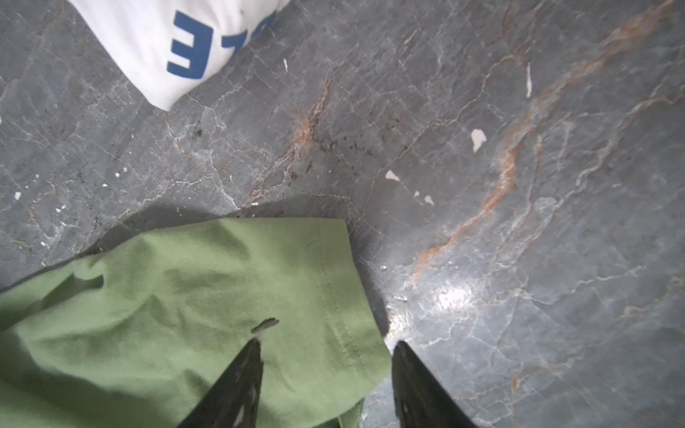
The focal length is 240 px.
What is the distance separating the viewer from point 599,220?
0.408ft

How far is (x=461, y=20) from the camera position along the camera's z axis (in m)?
0.12

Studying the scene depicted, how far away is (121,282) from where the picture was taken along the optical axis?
152mm

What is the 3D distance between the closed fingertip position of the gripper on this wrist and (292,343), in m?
0.06

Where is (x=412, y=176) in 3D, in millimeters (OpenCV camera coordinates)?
(48, -20, 136)

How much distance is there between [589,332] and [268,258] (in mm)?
184

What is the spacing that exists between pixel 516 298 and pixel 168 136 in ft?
0.76

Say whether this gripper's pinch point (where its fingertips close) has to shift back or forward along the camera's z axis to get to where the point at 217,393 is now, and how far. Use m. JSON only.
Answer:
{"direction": "back", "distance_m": 0.027}

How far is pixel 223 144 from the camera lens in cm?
15.1

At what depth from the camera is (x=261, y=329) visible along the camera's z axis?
14.9cm

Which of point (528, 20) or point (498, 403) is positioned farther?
point (498, 403)

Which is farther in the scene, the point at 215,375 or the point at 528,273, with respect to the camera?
the point at 215,375

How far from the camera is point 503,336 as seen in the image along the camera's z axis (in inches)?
5.51

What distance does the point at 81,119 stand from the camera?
0.17 m

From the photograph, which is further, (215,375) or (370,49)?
(215,375)

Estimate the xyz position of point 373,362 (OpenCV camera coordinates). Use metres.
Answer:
(0.024, 0.077, 0.132)

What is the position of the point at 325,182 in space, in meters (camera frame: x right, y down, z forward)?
(-0.002, -0.017, 0.144)

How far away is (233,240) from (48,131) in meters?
0.16

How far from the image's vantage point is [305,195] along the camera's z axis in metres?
0.15

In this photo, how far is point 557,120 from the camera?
12.1 cm

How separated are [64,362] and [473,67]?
0.993ft

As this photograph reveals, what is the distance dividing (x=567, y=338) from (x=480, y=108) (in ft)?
0.42

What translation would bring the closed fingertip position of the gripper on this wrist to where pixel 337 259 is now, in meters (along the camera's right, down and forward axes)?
(0.006, -0.025, 0.045)

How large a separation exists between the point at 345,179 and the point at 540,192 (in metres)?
0.10

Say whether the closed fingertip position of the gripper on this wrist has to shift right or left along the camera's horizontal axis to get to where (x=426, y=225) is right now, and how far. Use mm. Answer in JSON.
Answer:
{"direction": "right", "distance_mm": 57}
